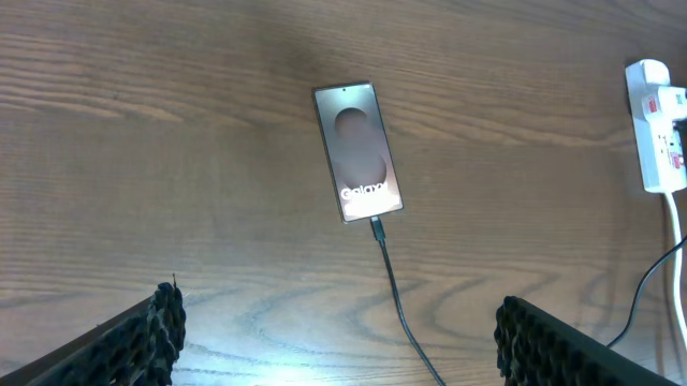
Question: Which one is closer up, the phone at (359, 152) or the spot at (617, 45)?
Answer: Going with the phone at (359, 152).

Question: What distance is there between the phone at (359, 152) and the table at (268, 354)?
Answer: Roughly 246 mm in a straight line.

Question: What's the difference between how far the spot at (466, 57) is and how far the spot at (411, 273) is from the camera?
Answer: The spot at (466, 57) is farther by 66 mm.

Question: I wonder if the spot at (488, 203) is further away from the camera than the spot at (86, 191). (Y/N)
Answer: Y.

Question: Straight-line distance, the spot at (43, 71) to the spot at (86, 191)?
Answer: That's roughly 135 mm.

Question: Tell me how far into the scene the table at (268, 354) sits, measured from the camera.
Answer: Close to 369 mm.

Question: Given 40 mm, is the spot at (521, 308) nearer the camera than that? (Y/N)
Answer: N.

